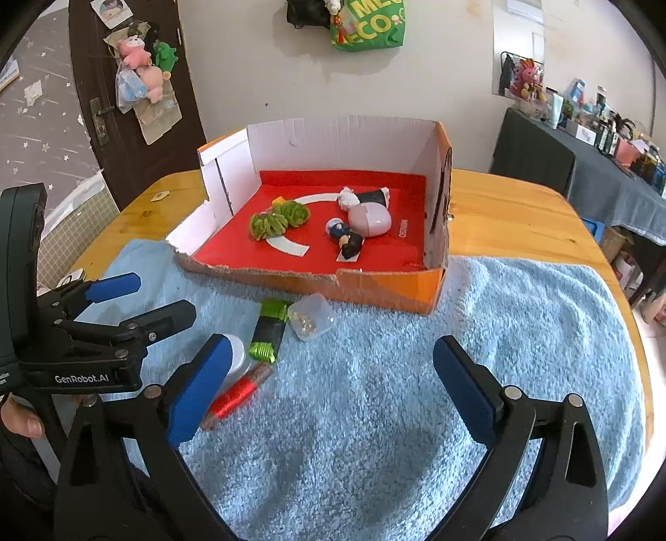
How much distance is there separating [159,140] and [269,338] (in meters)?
1.515

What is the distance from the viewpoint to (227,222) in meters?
0.340

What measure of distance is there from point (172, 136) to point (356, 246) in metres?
1.560

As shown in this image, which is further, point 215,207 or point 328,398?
point 215,207

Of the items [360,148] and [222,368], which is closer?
[222,368]

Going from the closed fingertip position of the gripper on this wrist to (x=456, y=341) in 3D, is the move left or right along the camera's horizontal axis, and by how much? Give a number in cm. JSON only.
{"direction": "right", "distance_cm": 5.1}

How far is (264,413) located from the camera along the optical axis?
15.6cm

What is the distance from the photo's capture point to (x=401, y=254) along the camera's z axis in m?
0.245

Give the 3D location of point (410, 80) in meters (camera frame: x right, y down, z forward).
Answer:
(0.386, -0.895, 0.966)

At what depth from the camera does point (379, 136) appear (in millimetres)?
298

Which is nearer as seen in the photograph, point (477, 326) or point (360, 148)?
point (477, 326)

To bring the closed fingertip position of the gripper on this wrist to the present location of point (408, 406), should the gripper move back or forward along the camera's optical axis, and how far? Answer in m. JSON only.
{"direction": "forward", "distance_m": 0.019}

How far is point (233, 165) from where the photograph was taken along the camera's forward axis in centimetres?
32.7

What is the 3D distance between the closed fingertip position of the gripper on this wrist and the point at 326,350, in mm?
65

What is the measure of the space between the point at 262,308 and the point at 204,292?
0.077 meters

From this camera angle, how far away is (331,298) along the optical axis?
21.6 centimetres

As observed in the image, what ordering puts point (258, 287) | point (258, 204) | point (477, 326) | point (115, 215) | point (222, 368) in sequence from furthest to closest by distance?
point (115, 215) > point (258, 204) > point (258, 287) > point (477, 326) > point (222, 368)

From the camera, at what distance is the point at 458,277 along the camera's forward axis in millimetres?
222

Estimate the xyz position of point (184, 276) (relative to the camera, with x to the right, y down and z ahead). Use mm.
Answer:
(-169, 12, 263)

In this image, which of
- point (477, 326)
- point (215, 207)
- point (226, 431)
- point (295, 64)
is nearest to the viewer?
point (226, 431)

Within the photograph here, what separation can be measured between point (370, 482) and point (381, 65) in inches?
55.00

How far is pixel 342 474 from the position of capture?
0.120m

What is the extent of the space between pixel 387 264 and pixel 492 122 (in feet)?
4.246

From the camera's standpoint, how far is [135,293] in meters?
0.251

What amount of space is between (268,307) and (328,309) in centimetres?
5.4

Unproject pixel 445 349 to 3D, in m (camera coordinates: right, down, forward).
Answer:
(0.047, 0.035, 0.096)

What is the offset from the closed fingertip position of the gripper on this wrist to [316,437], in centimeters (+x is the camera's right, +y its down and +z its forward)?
(-1.1, 7.5, 1.2)
